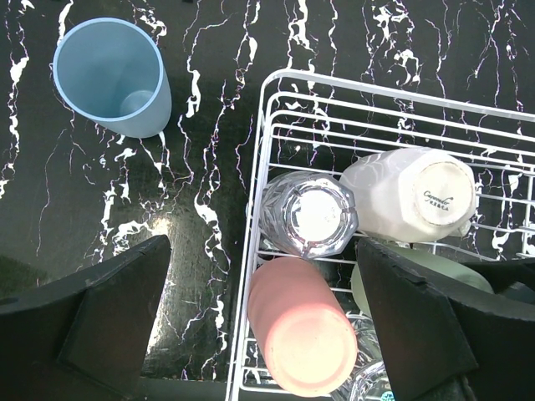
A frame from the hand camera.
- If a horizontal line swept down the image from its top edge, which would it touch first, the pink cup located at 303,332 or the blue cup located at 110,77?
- the blue cup
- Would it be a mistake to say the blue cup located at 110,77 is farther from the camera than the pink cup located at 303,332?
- no
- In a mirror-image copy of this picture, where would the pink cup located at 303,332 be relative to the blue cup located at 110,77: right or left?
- left
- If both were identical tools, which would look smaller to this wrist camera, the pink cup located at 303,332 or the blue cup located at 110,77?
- the blue cup
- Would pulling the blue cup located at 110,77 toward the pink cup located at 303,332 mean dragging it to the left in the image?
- no
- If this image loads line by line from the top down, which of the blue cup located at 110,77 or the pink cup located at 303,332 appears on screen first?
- the blue cup
